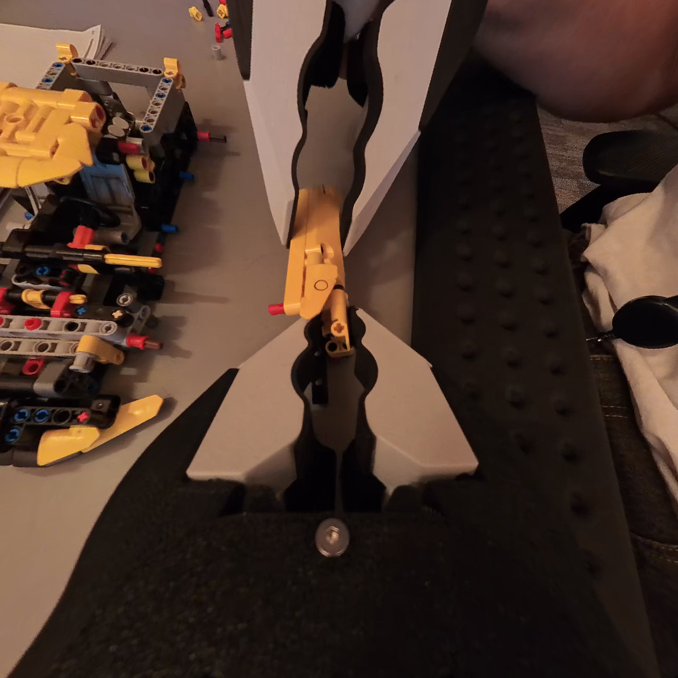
Tell me: the point at (618, 169) or the point at (485, 283), which is nearer the camera? Return JSON.

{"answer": "point at (485, 283)"}

Tell me: the point at (327, 382) or the point at (175, 447), which is nearer the camera? Return JSON.

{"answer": "point at (175, 447)"}

Tell me: the point at (139, 143) or the point at (206, 83), which is nearer the camera? Return JSON.

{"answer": "point at (139, 143)"}

Give me the depth of the point at (107, 495). Answer in metres. Return JSON.

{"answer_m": 0.131}

Give the 3D distance separating the point at (107, 495) and the point at (206, 83). Answer in metres. Return JSON.

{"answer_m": 0.319}

